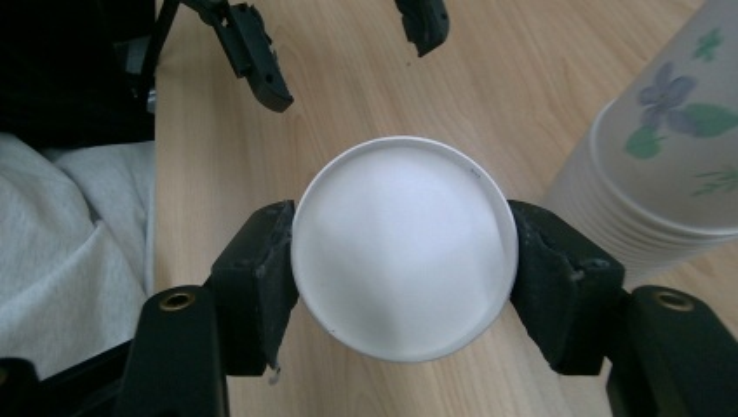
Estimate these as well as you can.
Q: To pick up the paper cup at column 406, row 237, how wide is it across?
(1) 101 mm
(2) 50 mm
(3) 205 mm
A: (2)
